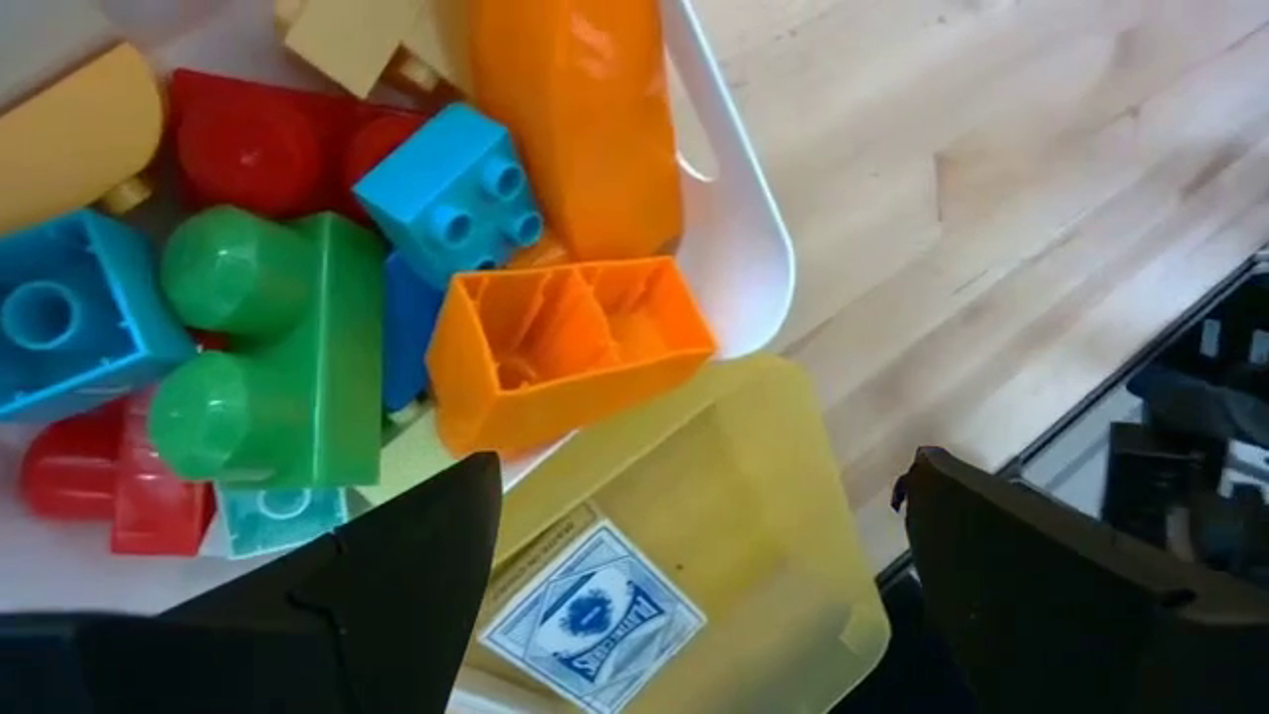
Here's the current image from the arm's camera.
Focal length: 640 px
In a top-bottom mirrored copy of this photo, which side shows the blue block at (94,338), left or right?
Left.

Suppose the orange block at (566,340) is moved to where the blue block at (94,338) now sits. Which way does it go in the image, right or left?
Left.

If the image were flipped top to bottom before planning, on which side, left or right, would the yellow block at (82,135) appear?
Left.

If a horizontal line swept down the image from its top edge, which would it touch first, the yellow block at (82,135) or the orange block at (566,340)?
The yellow block.

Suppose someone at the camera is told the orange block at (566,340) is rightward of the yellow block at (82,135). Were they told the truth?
Yes.

